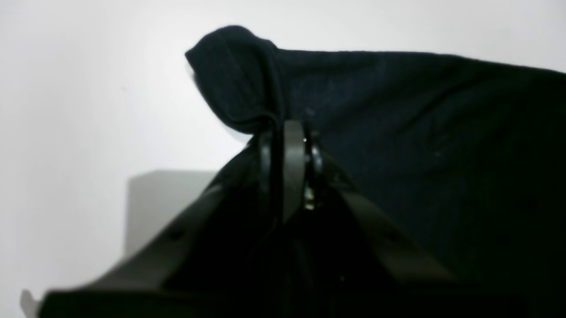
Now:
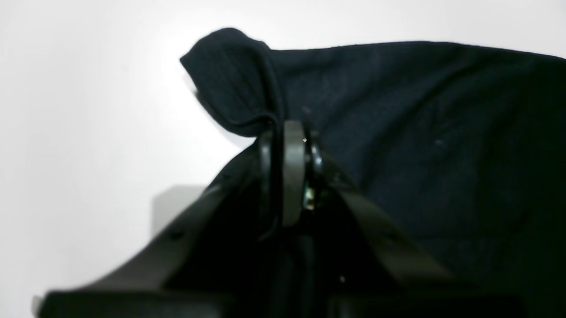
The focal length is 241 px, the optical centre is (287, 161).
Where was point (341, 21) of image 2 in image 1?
[348, 25]
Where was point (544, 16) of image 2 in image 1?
[536, 24]
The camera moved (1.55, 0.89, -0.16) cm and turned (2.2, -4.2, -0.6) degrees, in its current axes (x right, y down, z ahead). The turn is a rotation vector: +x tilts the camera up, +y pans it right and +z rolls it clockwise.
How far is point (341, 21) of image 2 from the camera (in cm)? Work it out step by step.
Same point in image 1: (348, 25)
Lens distortion: small
Without the rotation = (348, 25) rotated by (-2.2, 4.2, 0.6) degrees = (367, 35)
Parallax in x = 367 - 341 = 26 px
Pixels from centre = 367 - 287 = 80 px
Depth = (focal length × move right - pixels from centre × move ahead) / parallax = (241 × 1.55 - 80 × (-0.16)) / 26 = (373.55 - (-12.8)) / 26 = 386.35 / 26 = 14.9 cm
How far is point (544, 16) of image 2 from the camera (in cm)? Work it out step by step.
Same point in image 1: (536, 24)
Lens distortion: too large to triangulate
Depth by eye ≈ 15.9 cm
